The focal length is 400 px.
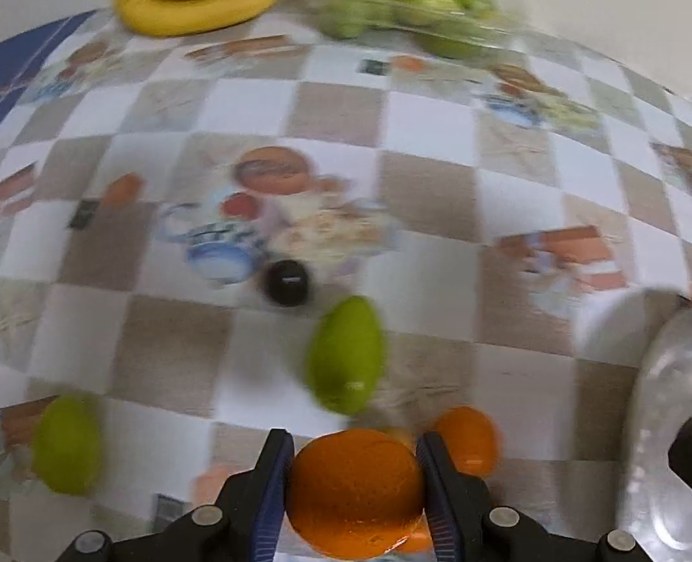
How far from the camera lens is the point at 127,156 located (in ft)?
0.834

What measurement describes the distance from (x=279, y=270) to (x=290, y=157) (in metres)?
0.094

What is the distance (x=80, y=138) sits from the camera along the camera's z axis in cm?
26.3

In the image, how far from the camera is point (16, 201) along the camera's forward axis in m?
0.240

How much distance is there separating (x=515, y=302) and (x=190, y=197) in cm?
21.1

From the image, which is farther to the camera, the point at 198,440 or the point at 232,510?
the point at 198,440

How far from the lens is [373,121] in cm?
27.2

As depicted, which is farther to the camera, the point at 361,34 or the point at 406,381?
the point at 361,34

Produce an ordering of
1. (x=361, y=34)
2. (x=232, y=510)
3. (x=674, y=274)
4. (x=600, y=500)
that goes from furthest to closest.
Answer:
(x=361, y=34)
(x=674, y=274)
(x=600, y=500)
(x=232, y=510)

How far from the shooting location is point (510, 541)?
5.9 cm

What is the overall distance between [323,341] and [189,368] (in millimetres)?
78

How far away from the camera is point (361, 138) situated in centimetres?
26.5

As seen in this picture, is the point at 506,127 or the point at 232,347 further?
the point at 506,127

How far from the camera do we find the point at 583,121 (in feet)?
0.980

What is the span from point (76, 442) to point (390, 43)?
0.378 metres

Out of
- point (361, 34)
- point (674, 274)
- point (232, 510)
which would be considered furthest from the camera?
point (361, 34)

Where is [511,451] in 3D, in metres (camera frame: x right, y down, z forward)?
(0.091, 0.091, 0.191)

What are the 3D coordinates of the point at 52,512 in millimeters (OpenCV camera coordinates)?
(-175, 128, 159)

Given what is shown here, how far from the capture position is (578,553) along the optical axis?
0.188 feet

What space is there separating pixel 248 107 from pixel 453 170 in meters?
0.154

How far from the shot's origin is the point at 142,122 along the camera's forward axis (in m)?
0.267

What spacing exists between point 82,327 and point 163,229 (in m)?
0.079

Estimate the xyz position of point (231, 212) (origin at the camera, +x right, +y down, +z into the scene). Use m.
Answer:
(-0.070, -0.043, 0.238)
